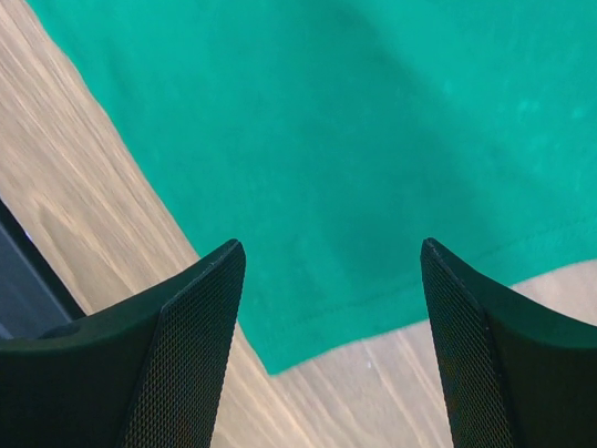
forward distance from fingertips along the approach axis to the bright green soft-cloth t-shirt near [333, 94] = 0.072 m
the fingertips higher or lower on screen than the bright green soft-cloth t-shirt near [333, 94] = lower
